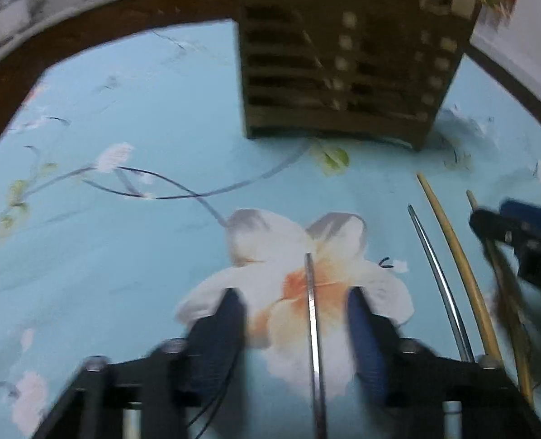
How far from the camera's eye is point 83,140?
0.666ft

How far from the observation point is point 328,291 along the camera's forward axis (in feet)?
0.43

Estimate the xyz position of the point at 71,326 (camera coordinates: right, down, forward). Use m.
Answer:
(-0.110, 0.057, 0.115)

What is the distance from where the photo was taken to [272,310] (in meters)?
0.13

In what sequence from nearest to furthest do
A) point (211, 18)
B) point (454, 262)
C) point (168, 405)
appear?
point (168, 405), point (454, 262), point (211, 18)

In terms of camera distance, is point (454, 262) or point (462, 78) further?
point (462, 78)

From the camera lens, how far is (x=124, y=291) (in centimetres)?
13.0

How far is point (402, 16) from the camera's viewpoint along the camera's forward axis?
11.4cm

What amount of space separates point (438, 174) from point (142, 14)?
3.909 ft

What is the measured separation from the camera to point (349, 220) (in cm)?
15.7

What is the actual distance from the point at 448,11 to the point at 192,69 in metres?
0.26

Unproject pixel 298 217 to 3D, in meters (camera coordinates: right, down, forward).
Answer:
(0.016, -0.001, 0.158)

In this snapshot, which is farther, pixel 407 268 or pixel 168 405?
pixel 407 268

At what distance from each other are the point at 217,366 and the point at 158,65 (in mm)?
330

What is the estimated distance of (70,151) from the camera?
19.5 centimetres

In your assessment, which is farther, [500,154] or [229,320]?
[500,154]

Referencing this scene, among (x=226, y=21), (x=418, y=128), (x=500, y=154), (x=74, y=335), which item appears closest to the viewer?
(x=74, y=335)

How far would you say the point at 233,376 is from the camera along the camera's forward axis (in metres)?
0.11

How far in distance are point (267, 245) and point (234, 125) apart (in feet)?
0.36

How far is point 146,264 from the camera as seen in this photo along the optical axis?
0.456 ft

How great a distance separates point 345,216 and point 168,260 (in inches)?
4.03

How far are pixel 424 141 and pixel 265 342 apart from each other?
0.618ft

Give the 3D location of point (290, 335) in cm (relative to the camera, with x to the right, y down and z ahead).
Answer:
(0.9, 5.3, 12.0)
